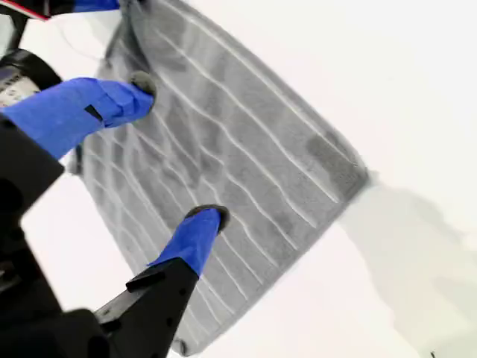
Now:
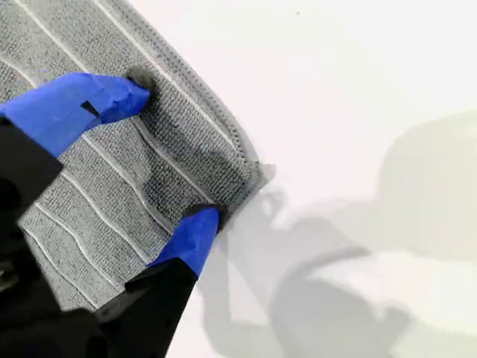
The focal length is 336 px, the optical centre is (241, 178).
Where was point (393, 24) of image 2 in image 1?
out of view
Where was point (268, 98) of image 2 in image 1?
[385, 130]
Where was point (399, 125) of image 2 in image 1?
out of view
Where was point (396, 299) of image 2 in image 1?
out of view
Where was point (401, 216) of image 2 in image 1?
out of view
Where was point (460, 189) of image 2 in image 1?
out of view
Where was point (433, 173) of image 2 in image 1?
out of view
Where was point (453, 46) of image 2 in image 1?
out of view
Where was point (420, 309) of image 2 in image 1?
out of view
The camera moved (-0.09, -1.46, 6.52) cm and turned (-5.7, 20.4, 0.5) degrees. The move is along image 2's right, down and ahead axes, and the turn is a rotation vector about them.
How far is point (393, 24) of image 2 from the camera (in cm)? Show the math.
In image 1: out of view, so can't triangulate
Depth by eye: about 11.1 cm
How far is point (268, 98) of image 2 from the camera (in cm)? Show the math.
In image 1: (385, 130)
Lens distortion: small
Corrected for the turn = (385, 130) rotated by (5.7, -20.4, -0.5) degrees = (258, 100)
Shift in x = 258 - 268 = -10 px
Pixels from centre = 258 - 241 = 17 px
Depth = (focal length * move right - pixels from centre * move ahead) / shift = (336 * (-0.09) - 17 * 6.52) / (-10) = (-30.24 - 110.84) / (-10) = -141.08 / (-10) = 14.1 cm
